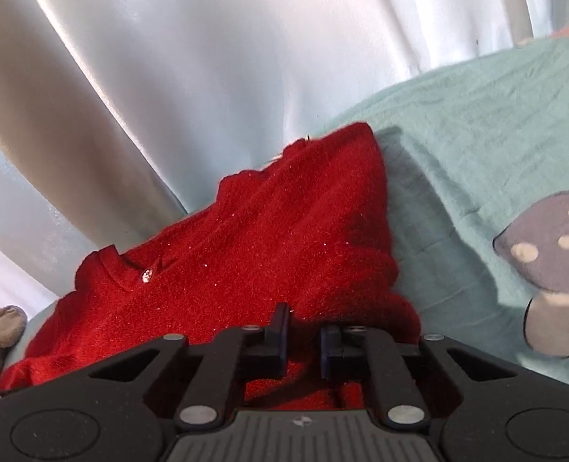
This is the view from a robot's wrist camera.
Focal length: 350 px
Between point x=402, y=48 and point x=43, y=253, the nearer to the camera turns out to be point x=402, y=48.
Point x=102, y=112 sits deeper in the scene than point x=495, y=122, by 5.3 inches.
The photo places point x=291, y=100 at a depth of 15.0 inches.
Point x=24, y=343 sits 17.8 inches from the camera.
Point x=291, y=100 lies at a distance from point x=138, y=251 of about 9.4 inches.
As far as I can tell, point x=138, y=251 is 14.3 inches from the camera.
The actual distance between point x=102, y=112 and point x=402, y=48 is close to 13.8 inches.
